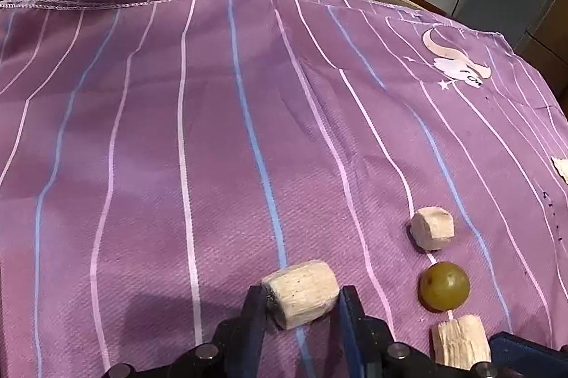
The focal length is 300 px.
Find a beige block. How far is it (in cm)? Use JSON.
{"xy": [305, 289], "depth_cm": 11.3}
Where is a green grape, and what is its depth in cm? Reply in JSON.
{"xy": [444, 283], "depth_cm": 13.0}
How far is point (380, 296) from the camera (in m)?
0.136
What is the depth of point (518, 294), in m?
0.154
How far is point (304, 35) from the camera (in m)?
0.239
